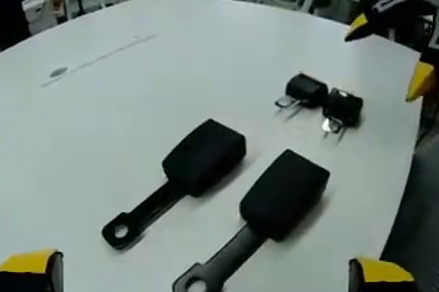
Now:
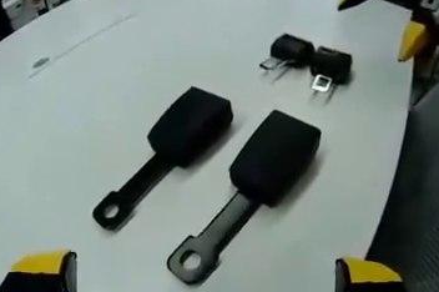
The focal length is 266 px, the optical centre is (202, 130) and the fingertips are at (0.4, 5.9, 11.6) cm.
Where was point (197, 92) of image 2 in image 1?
[214, 125]
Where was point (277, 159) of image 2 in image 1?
[286, 197]
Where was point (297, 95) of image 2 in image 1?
[309, 135]
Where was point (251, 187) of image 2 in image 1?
[259, 222]
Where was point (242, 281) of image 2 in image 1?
out of view
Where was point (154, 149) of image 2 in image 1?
[167, 176]
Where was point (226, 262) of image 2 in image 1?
[229, 291]
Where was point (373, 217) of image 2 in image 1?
[374, 252]
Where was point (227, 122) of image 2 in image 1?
[240, 157]
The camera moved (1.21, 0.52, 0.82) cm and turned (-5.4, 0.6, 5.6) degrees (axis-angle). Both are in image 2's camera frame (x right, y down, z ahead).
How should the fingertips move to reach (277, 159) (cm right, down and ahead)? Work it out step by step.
Same point in image 1: (286, 197)
Lens distortion: too large to triangulate
Depth by eye ≈ 19.5 cm
Right of the camera = (x - centre x) · depth / focal length = (277 - 202) · 19.5 / 266 = 5.5 cm
Down from the camera = (y - centre y) · depth / focal length = (159 - 130) · 19.5 / 266 = 2.1 cm
Offset = (right, down, depth) - fingertips = (5.5, 2.1, 19.5) - (0.4, 5.9, 11.6) = (5.1, -3.8, 7.9) cm
Between the fingers? no
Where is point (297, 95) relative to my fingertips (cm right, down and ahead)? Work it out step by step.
Same point in image 1: (309, 135)
Lens distortion: small
Without the rotation = (309, 135) rotated by (5.4, -0.6, -5.6) degrees = (305, 100)
Disparity in x = 305 - 297 = 8 px, too small to triangulate
Depth by eye ≈ 28.9 cm
Right of the camera ≈ 10.8 cm
Down from the camera ≈ -4.1 cm
Offset = (right, down, depth) - fingertips = (10.8, -4.1, 28.9) - (0.4, 5.9, 11.6) = (10.4, -10.0, 17.3) cm
Between the fingers? no
